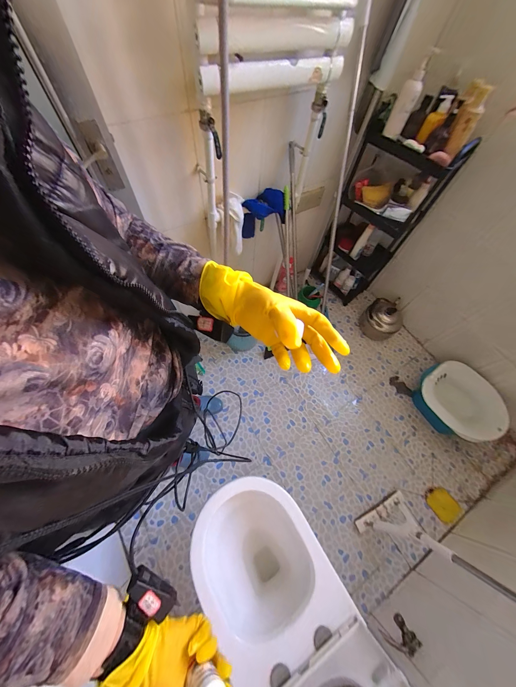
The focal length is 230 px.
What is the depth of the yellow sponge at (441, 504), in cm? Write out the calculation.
Endpoints: (428, 489), (457, 520)
Real size ≈ 19.9 cm
Apparent size = √((457 − 428)² + (520 − 489)²) = 42 px
Depth = focal length × real size ÷ apparent size = 230 × 19.9 ÷ 42 = 109.0 cm
